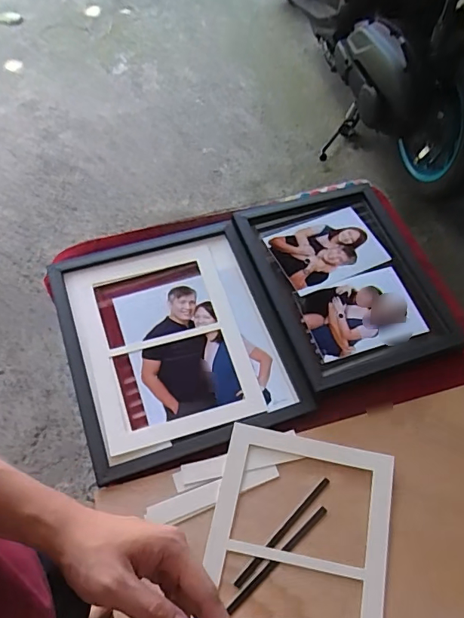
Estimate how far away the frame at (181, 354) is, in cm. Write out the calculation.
Edge pixels: (72, 379), (279, 322)
Physical span ≈ 32.7 cm
Span in the image = √((279 − 72)² + (379 − 322)²) = 215 px
Focal length ≈ 480 px
Distance = focal length × physical span ÷ span in the image = 480 × 32.7 ÷ 215 = 73.0 cm
